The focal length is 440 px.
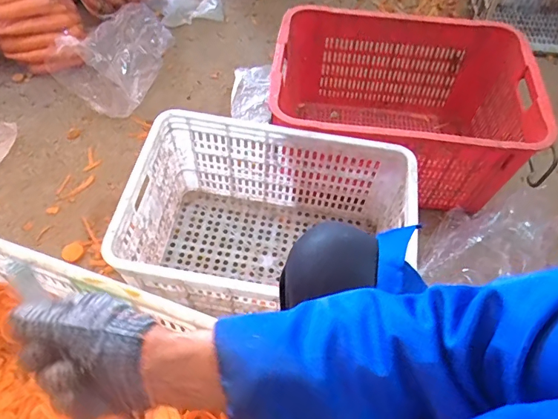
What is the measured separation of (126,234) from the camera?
2.678 feet

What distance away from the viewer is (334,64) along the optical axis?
1.34 metres

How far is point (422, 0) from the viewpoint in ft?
6.87

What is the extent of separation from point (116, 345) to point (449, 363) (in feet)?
0.82

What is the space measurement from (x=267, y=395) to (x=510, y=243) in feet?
3.09

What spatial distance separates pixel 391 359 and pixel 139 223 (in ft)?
2.14

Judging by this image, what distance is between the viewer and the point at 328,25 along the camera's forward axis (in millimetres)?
1218

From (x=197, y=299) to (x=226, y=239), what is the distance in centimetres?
26.9

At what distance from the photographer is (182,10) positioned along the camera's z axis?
1.69m

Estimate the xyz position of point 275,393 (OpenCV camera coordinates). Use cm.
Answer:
(-0.3, 14.0, 33.4)

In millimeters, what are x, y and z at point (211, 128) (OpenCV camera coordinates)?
(-144, -173, 942)

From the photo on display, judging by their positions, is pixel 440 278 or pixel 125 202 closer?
pixel 125 202

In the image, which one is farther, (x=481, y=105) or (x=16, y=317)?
(x=481, y=105)

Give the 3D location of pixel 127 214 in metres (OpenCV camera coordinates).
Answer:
(-0.279, 0.009, 0.805)

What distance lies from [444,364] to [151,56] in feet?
4.49

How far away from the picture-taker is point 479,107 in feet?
4.32

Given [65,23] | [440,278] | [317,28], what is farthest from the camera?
[65,23]

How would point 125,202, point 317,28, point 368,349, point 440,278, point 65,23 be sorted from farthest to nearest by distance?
point 65,23 → point 317,28 → point 440,278 → point 125,202 → point 368,349

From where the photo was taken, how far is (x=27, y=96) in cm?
141.1

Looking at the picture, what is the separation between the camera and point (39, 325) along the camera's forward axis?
1.147 ft

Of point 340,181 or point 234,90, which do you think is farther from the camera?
point 234,90

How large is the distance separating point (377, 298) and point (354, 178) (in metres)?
0.65

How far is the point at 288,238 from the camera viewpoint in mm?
1082
